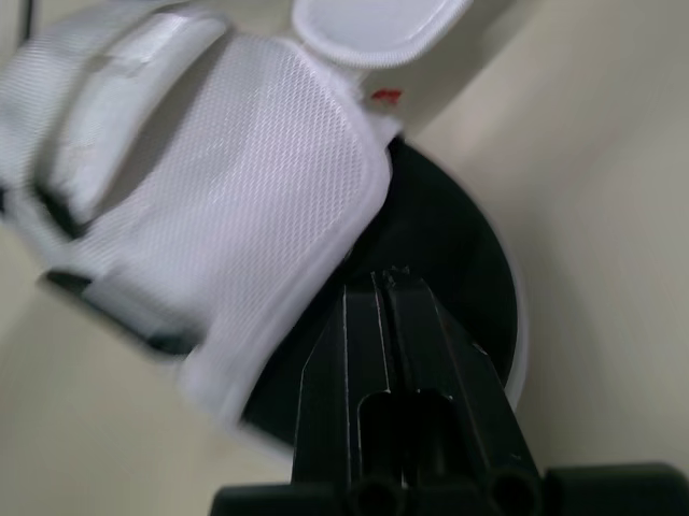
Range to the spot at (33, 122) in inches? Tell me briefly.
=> About 3.8 inches from the camera.
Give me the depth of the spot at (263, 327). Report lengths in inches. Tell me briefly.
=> The depth is 3.3 inches.
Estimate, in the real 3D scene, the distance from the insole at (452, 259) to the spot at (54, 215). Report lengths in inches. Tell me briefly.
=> Around 3.8 inches.
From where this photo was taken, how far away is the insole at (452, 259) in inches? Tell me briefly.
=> Approximately 3.9 inches.
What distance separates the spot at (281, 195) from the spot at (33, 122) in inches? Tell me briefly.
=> About 2.4 inches, straight-line.
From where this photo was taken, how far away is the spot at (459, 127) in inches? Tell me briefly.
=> Roughly 5.9 inches from the viewpoint.
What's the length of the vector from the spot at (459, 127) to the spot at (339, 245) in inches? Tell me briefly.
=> Roughly 3.3 inches in a straight line.
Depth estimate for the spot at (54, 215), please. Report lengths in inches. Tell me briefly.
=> It's about 4.0 inches away.
